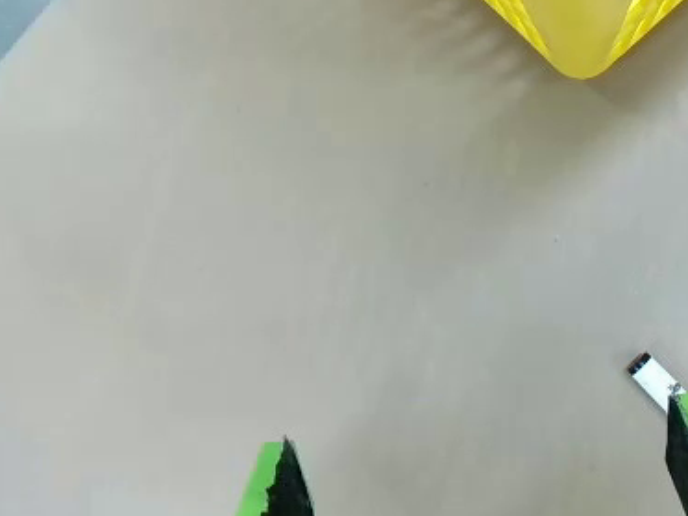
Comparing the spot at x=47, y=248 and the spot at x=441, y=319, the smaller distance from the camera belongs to the spot at x=441, y=319.
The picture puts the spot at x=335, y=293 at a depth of 0.26m.
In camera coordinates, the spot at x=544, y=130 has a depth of 0.24m.
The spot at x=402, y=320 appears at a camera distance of 0.25m.
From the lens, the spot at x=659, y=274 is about 0.22m away.
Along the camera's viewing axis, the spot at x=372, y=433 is 0.25m out.
